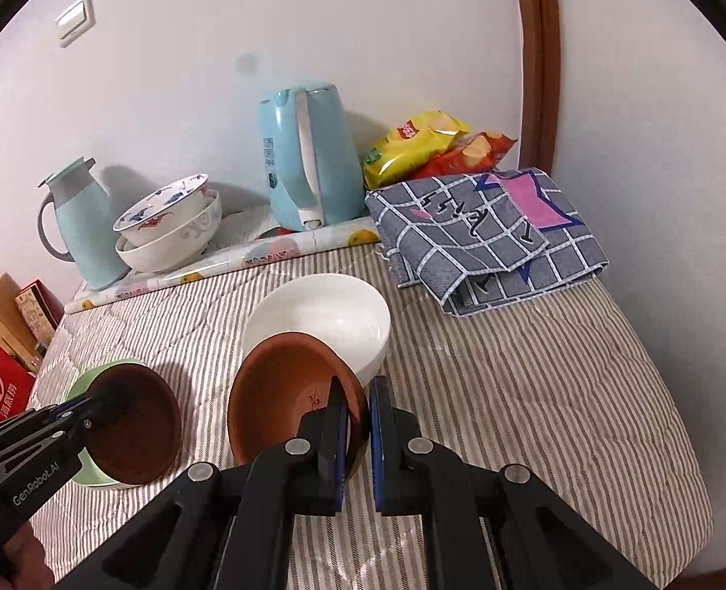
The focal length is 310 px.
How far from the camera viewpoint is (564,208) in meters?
0.34

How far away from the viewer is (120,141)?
0.40 m

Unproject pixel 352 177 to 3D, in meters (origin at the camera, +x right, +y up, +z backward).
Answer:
(-0.014, 0.163, -0.414)

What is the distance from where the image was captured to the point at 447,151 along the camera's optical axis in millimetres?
415

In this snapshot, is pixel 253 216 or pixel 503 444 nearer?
pixel 503 444

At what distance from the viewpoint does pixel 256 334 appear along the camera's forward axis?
257mm

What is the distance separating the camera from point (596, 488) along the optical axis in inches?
6.45

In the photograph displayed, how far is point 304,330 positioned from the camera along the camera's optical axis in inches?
11.61

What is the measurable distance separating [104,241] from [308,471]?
0.57 m

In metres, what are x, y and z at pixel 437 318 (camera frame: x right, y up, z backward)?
(0.076, -0.024, -0.310)

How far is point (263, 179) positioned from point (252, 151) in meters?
0.06

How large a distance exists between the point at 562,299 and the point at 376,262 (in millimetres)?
230

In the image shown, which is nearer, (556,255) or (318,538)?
(318,538)

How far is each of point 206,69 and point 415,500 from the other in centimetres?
58.0

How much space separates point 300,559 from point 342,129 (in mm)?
466

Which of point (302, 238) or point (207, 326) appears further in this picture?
point (302, 238)

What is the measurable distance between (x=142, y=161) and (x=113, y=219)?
0.12 meters

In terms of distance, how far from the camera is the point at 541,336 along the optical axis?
0.28 meters

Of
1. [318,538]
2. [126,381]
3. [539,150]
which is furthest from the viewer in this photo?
[539,150]

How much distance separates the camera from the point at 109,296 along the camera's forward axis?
392 millimetres

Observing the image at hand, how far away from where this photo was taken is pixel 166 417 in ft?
0.46

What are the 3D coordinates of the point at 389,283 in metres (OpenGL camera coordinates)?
(0.030, 0.013, -0.357)

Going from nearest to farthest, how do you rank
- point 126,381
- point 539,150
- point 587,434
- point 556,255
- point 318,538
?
1. point 126,381
2. point 318,538
3. point 587,434
4. point 556,255
5. point 539,150
